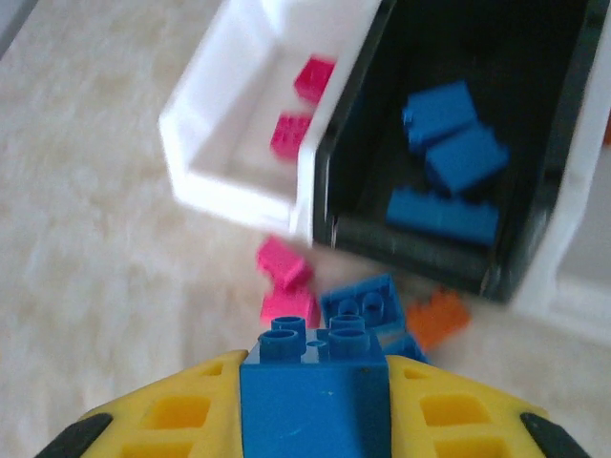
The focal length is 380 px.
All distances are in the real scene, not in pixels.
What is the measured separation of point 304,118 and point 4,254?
33.3cm

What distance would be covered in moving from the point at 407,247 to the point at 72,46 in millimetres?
483

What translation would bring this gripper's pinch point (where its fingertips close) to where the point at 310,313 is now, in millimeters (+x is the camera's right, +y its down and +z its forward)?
(3, 15, 143)

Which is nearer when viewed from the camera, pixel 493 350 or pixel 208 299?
pixel 493 350

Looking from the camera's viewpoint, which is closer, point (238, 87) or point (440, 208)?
point (440, 208)

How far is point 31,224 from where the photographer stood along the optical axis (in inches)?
14.83

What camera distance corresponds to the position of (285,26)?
31.3cm

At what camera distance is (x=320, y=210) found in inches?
9.06

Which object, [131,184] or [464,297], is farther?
[131,184]

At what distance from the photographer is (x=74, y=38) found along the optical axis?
0.46m

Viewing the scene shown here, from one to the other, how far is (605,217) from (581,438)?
0.13 meters

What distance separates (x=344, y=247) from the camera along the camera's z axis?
239mm

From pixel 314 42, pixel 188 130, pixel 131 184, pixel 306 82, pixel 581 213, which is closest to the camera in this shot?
pixel 581 213

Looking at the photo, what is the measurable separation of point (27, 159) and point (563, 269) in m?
0.51

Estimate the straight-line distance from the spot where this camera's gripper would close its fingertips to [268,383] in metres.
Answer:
0.02

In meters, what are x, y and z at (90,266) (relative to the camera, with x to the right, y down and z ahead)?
(-0.195, 0.030, 0.337)

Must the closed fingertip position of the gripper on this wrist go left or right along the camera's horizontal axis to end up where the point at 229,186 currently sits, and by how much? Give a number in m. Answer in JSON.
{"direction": "left", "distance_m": 0.054}

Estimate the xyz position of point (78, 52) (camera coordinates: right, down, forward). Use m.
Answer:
(-0.274, -0.218, 0.449)

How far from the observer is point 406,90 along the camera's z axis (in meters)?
0.29

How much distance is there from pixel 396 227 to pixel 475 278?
0.05 metres

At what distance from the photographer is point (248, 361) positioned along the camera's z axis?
0.262 ft

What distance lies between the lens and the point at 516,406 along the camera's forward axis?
65 mm

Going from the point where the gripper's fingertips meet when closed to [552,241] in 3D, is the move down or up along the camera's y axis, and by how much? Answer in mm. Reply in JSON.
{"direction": "up", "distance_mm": 31}

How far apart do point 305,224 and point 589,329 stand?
0.534 feet

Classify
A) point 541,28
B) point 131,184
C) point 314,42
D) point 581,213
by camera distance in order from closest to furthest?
point 581,213, point 541,28, point 314,42, point 131,184

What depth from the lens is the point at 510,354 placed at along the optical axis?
0.727ft

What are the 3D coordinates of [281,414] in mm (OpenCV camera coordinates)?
(-5, 37, 76)
